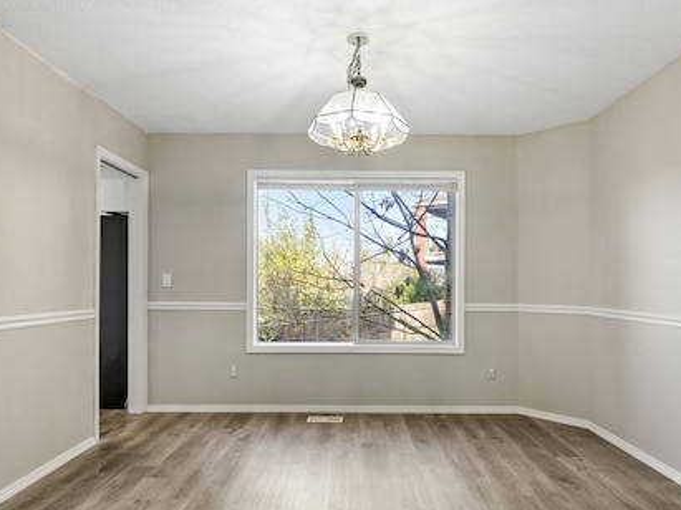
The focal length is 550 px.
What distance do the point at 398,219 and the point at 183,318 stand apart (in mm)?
2173

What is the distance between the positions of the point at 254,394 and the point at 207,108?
248cm

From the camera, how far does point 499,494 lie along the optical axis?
9.67 feet

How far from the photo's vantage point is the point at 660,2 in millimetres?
2691

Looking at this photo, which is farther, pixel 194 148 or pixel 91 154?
pixel 194 148

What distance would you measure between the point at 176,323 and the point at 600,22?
399 cm

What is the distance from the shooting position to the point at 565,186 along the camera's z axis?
4.67 m

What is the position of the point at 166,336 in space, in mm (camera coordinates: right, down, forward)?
(-1567, 749, 4997)

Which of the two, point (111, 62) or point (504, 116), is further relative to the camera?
point (504, 116)

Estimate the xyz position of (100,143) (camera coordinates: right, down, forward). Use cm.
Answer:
(-178, -82, 421)

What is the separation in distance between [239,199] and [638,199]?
325 centimetres

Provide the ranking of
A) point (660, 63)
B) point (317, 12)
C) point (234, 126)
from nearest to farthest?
point (317, 12)
point (660, 63)
point (234, 126)

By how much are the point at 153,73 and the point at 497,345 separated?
354cm

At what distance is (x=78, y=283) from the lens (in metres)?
3.84

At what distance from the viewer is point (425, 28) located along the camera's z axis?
3.01 meters

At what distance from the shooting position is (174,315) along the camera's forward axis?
5.02 meters

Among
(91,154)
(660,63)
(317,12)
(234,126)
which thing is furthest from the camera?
(234,126)

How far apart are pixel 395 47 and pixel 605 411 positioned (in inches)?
121

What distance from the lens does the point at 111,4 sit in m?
2.82

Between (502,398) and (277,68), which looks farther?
(502,398)

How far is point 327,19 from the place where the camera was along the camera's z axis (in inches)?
115

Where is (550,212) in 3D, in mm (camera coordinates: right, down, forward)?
(1835, -362, 4755)

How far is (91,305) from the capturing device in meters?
4.00
